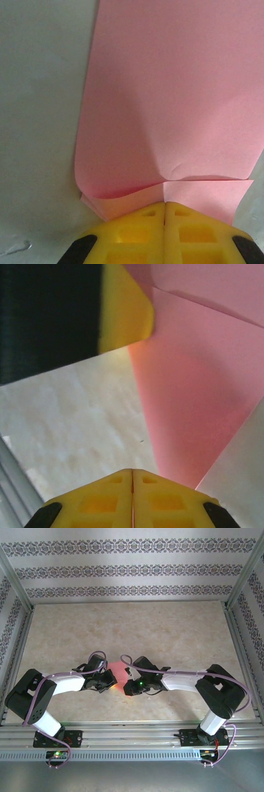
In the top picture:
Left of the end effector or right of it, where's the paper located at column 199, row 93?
right
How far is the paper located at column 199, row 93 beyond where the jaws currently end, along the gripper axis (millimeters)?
11 mm
